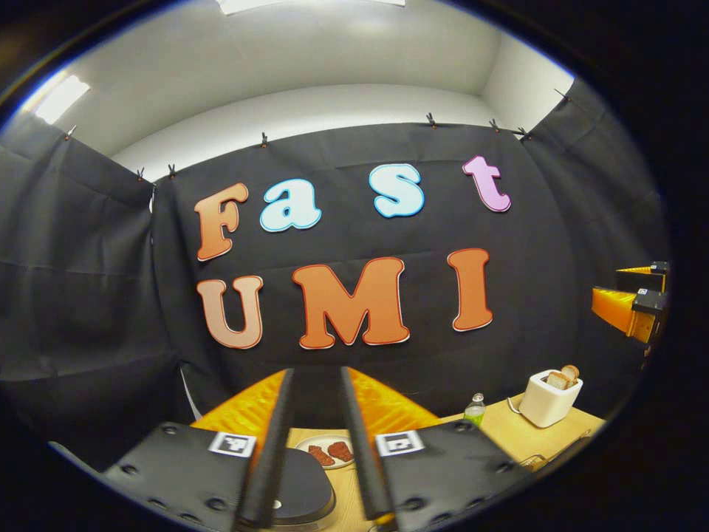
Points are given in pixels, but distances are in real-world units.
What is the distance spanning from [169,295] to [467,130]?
1680 mm

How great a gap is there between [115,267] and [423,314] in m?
1.178

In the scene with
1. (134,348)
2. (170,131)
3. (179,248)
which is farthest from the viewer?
(170,131)

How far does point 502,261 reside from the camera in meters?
0.732

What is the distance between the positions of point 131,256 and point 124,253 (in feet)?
0.157

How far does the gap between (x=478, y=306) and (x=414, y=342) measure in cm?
25.6

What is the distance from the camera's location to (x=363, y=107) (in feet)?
5.098

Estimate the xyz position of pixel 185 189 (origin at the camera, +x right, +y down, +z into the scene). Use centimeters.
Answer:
(-86.2, -47.2, 94.3)

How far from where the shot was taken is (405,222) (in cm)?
80.1

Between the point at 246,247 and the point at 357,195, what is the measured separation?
48.1cm

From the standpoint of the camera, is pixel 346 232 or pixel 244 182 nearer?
pixel 346 232

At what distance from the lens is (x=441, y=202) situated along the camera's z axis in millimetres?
805

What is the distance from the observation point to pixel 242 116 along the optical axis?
1459 mm

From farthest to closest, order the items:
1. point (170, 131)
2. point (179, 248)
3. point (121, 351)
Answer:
point (170, 131) → point (179, 248) → point (121, 351)

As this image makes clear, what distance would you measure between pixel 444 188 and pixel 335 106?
1432mm

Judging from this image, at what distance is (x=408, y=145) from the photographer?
33.99 inches

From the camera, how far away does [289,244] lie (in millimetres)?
820

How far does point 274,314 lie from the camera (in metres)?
0.787

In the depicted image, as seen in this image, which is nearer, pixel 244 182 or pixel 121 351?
pixel 121 351

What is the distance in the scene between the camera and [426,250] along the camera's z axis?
0.776 metres

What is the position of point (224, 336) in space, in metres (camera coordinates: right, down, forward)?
(-0.516, 0.328, 0.809)

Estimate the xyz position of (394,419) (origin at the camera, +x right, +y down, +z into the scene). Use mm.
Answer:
(21, 75, 82)
